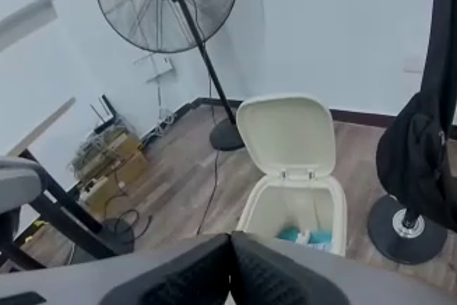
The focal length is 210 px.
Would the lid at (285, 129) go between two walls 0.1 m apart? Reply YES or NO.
NO
